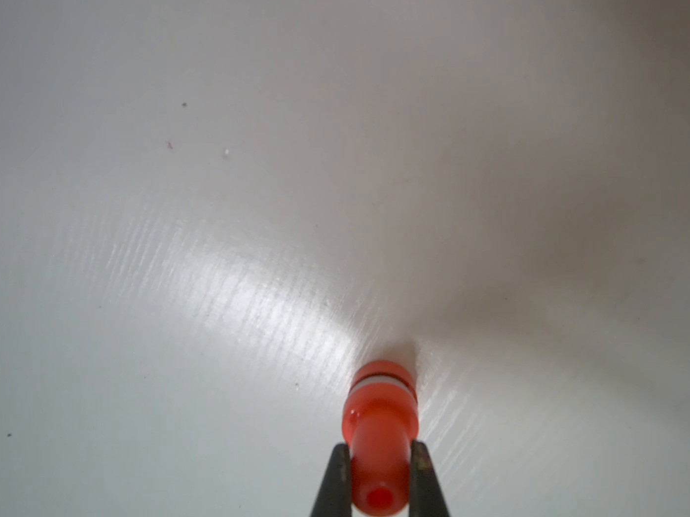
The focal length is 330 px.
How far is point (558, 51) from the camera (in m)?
0.097
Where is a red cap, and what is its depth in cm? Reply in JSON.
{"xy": [380, 414], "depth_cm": 9.8}
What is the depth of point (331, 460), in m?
0.084
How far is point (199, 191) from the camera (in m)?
0.105
